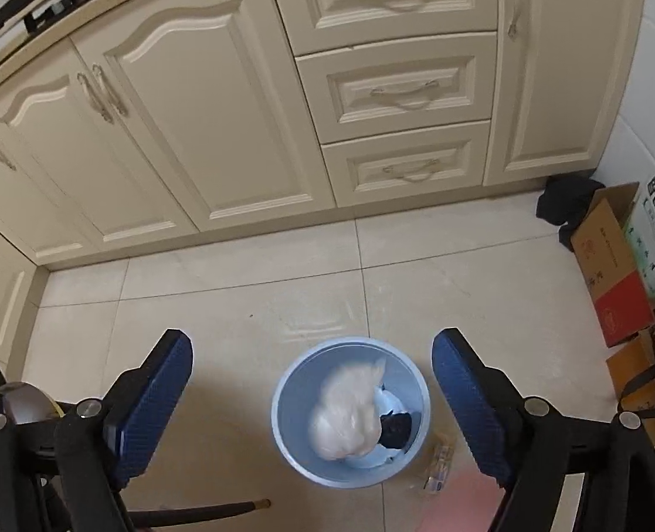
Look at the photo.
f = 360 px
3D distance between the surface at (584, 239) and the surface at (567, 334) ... 23.9 centimeters
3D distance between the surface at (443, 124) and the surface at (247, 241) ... 63.4 centimeters
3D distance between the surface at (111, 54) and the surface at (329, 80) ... 42.9 centimeters
